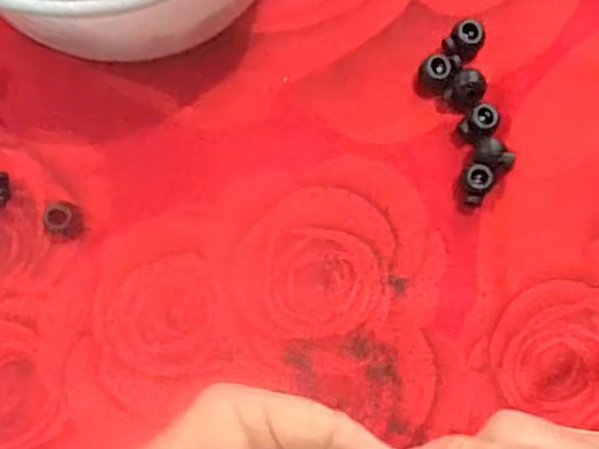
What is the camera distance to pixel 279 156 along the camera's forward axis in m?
0.31

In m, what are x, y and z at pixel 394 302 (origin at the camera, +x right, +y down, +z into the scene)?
(0.043, 0.036, 0.293)

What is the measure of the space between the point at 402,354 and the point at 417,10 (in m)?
0.16

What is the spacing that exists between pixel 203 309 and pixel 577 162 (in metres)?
0.18

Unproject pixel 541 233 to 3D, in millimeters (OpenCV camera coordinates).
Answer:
(110, 4, 293)

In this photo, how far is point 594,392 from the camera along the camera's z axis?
0.905 ft

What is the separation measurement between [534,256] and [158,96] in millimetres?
184

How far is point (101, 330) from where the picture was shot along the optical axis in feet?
0.96

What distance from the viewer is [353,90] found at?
315 mm

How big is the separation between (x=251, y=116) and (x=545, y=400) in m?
0.18

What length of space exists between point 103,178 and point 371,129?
12.3 centimetres

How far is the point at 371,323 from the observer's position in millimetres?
291

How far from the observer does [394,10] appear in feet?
1.05

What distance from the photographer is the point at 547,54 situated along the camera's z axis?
30.9cm

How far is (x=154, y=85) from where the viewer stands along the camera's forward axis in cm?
31.3

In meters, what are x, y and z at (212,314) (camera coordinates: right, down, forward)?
(-0.038, 0.040, 0.294)

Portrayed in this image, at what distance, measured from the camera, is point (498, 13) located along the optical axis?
31.7 cm

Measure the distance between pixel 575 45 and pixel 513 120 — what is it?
0.05 metres
